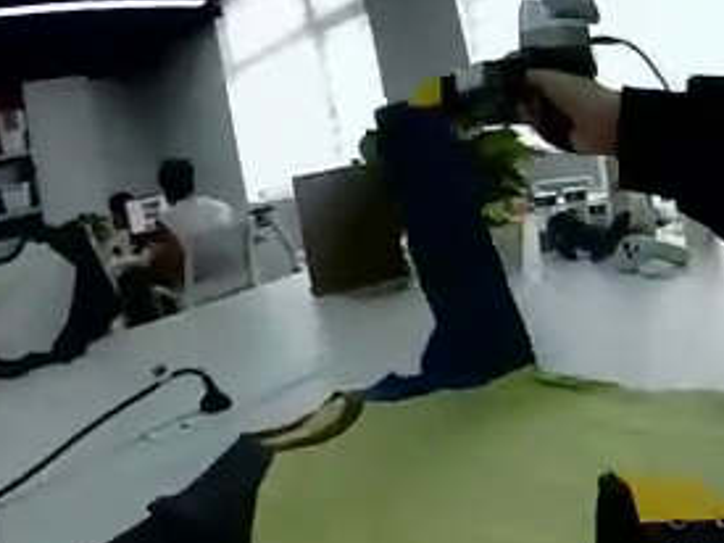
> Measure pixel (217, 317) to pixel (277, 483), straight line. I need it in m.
Approximately 0.723 m.
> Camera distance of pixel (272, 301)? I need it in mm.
That's 1172 mm.
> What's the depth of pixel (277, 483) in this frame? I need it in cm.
Maybe 42.7 cm.
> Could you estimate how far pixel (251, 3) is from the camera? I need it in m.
3.957 m, roughly.
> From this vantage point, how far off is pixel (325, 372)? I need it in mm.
690 mm or so.
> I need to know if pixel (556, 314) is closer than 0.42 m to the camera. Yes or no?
No.
